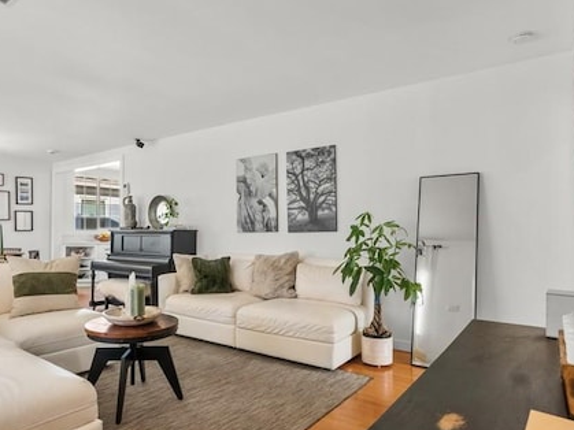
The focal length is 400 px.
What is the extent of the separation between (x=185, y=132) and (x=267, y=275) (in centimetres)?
269

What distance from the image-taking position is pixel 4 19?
2506 millimetres

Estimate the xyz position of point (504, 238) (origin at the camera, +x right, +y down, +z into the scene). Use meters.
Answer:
(1.84, 0.21, 3.60)

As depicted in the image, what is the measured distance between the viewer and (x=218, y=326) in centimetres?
391

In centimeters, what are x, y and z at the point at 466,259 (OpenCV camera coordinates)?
(154, 39, 364)

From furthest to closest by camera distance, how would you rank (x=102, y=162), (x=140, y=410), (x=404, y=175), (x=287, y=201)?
(x=102, y=162) > (x=287, y=201) > (x=404, y=175) > (x=140, y=410)

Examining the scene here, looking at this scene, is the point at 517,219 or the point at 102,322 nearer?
the point at 102,322

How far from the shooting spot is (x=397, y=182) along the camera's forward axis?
13.4 feet

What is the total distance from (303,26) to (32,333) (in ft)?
9.49

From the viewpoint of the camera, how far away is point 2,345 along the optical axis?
227 centimetres

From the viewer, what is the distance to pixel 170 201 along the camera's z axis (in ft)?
18.7

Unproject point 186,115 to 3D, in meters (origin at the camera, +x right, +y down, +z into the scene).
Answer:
(-1.25, -1.22, 4.90)

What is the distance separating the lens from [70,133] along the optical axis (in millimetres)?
5558

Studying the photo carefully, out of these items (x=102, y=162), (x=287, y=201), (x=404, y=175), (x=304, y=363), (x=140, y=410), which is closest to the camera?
(x=140, y=410)

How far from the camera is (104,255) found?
24.7ft

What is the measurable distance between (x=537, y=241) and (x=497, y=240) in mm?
279

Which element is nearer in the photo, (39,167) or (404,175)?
(404,175)

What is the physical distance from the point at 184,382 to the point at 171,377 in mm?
376

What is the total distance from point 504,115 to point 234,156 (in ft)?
9.96

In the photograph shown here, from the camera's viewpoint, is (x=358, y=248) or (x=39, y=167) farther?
(x=39, y=167)

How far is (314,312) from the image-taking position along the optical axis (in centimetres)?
346

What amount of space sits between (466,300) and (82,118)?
468 centimetres

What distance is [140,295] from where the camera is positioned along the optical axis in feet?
8.65
